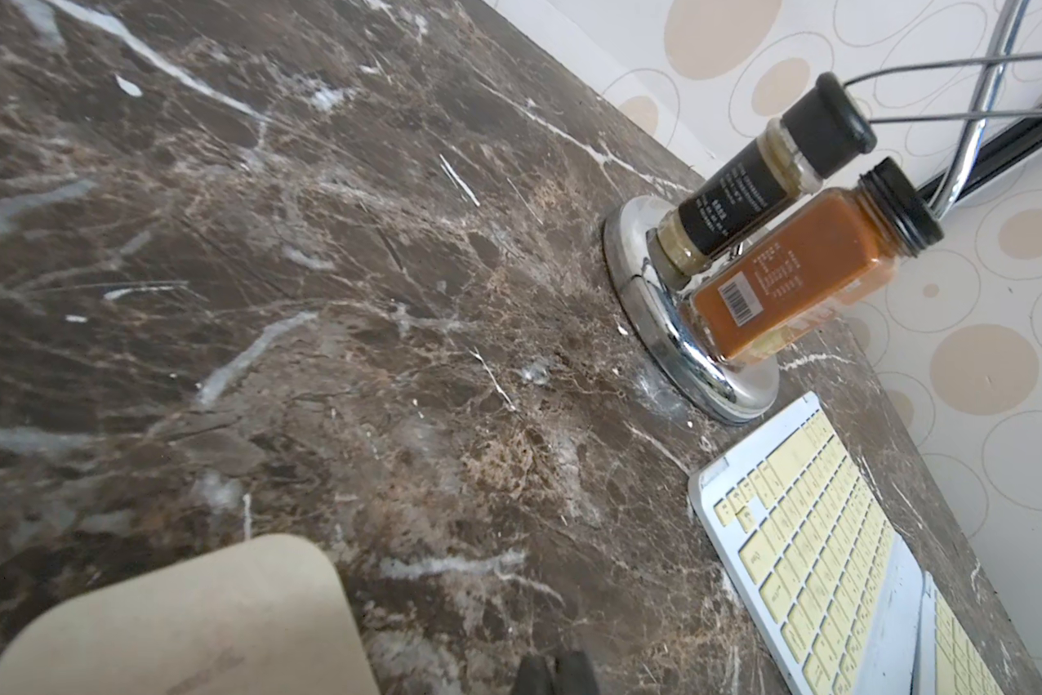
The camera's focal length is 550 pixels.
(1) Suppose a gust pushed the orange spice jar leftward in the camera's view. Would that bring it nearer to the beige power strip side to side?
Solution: yes
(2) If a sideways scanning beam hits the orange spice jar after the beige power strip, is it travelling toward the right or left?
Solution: right
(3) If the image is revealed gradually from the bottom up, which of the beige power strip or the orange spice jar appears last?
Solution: the orange spice jar
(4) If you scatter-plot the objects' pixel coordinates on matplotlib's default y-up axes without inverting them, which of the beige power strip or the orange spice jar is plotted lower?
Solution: the orange spice jar
